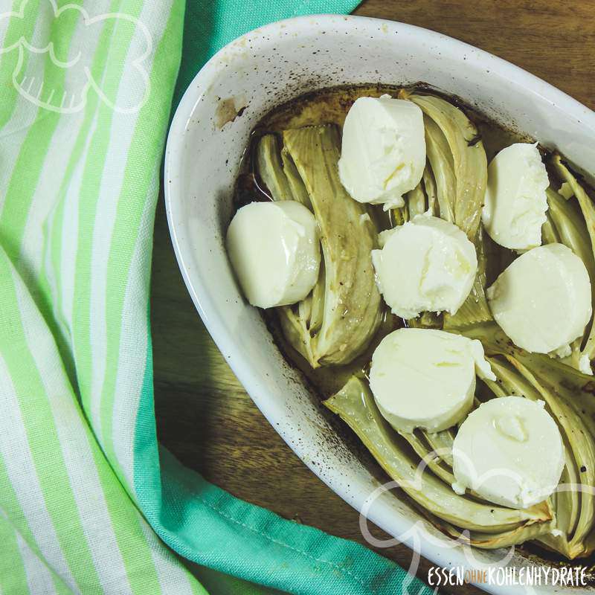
<question>The surface at (413, 304) — depth?
[A] 255 millimeters [B] 417 millimeters [C] 682 millimeters [D] 156 millimeters</question>
<answer>[B] 417 millimeters</answer>
<question>Estimate the camera's range to the fennel wedge at pixel (341, 243).
[A] 194 millimeters [B] 423 millimeters</question>
<answer>[B] 423 millimeters</answer>
<question>What distance separates the goat cheese slice at pixel (426, 378) from the camera?
[A] 648 millimeters [B] 1015 millimeters [C] 413 millimeters [D] 1591 millimeters</question>
<answer>[C] 413 millimeters</answer>
<question>camera to the surface at (428, 195) distance pls
[A] 429 millimeters [B] 713 millimeters</question>
<answer>[A] 429 millimeters</answer>
<question>What depth would a depth sensor at the camera report for the surface at (174, 163)?
[A] 662 millimeters [B] 409 millimeters</question>
<answer>[B] 409 millimeters</answer>
<question>Length of the straight line joining the goat cheese slice at pixel (426, 378) and the fennel wedge at pixel (341, 243)?
[A] 129 millimeters [B] 63 millimeters</question>
<answer>[B] 63 millimeters</answer>
<question>How much distance separates the camera from the surface at (7, 261)?
[A] 162 millimeters [B] 269 millimeters [C] 447 millimeters</question>
<answer>[C] 447 millimeters</answer>
